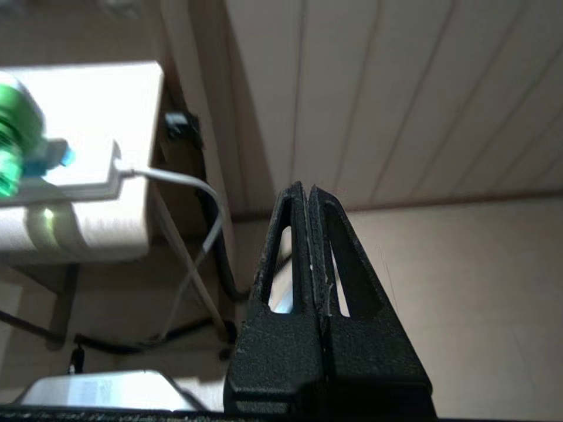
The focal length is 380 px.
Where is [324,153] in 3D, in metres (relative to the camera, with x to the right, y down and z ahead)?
(0.111, -0.152, 1.018)

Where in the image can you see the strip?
(73, 181)

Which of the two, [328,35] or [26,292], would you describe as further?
[26,292]

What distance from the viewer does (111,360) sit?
1.076 meters

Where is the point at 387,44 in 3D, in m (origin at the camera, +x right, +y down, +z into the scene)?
(0.200, -0.317, 0.727)

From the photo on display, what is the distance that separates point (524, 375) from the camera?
3.557ft

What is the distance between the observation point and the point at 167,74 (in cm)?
48.1

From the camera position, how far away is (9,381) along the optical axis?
102.7 cm

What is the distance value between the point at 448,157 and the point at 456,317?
1.545 ft

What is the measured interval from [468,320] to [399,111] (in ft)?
2.191

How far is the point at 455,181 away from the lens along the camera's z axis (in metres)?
1.220

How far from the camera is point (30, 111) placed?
30.4cm

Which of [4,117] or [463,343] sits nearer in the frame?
[4,117]

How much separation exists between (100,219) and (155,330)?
862mm

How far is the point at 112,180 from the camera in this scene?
0.350 metres

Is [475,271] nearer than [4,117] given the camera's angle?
No

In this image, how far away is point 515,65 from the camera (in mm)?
811

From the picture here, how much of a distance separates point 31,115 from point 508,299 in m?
1.289

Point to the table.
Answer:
(108,102)
